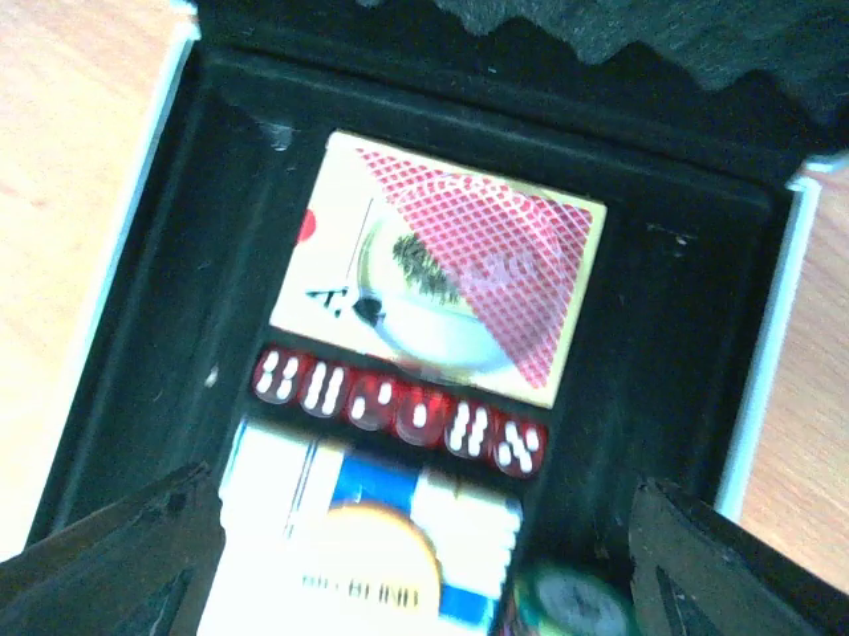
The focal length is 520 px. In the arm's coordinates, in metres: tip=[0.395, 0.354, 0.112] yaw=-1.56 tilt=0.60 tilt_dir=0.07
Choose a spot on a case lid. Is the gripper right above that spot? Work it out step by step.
Case lid: pixel (720, 85)
Spot straight below the gripper: (443, 444)
Offset right in the picture ≈ 0.079 m
Offset up in the picture ≈ 0.100 m
Picture right, in the arm's axes = (cos(yaw), sin(yaw)) = (cos(-1.56), sin(-1.56)) = (0.011, -1.000)
Picture up, in the arm's axes = (-sin(yaw), cos(yaw)) = (1.000, 0.011)
Move = offset right × picture right + offset up × picture up = 0.079 × (0.011, -1.000) + 0.100 × (1.000, 0.011) = (0.101, -0.078) m
New position = tip + move = (0.395, 0.354) + (0.101, -0.078) = (0.496, 0.276) m
Distance to move = √(0.101² + (-0.078)²) = 0.128 m
Lined up (within 0.02 m)? 0.128 ≥ 0.02, so no
